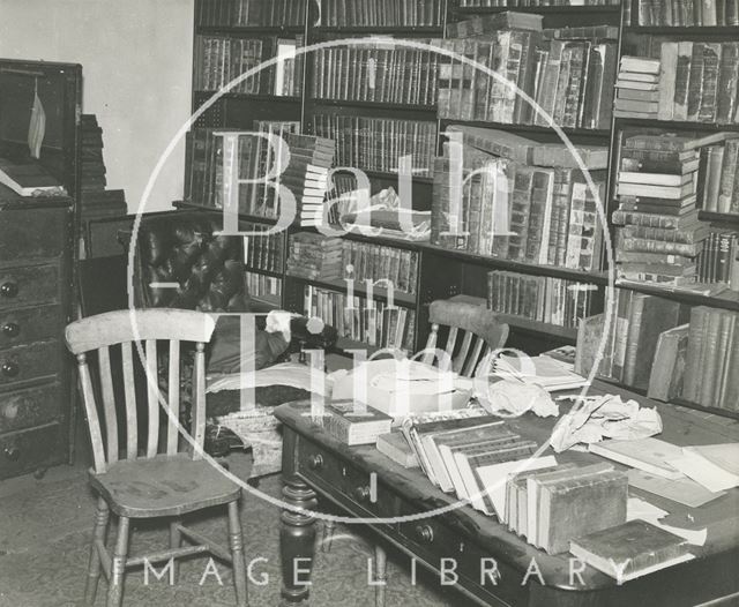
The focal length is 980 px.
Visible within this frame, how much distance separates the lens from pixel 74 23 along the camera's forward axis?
15.5 feet

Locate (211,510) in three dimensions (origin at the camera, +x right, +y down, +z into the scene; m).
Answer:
(-0.59, 0.78, 3.67)

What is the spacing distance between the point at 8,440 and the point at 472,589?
2.44 m

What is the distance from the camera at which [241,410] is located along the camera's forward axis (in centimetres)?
364

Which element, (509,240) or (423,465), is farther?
(509,240)

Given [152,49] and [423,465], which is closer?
[423,465]

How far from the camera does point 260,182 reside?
4.77 metres

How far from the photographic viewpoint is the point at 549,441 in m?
2.28

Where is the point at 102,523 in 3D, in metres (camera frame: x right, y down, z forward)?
(-0.77, 0.64, 2.83)

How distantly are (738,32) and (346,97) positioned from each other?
1802mm

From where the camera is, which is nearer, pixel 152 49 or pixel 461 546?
pixel 461 546

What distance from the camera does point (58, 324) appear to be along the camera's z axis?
12.7 feet

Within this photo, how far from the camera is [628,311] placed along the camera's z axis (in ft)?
11.6

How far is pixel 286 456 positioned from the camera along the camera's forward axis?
2477 millimetres

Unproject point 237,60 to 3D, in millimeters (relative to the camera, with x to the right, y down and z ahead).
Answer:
(-673, -1236, 4980)

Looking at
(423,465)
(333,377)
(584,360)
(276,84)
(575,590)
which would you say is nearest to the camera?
(575,590)

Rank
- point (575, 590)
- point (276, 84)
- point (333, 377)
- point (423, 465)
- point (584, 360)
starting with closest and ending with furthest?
point (575, 590) < point (423, 465) < point (333, 377) < point (584, 360) < point (276, 84)

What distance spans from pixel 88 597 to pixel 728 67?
2661 mm

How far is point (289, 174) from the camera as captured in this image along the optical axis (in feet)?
15.1

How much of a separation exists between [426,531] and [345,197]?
2.74 metres

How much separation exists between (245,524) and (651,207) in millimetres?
1855

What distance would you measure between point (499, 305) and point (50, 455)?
1913 mm

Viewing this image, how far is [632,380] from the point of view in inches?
139
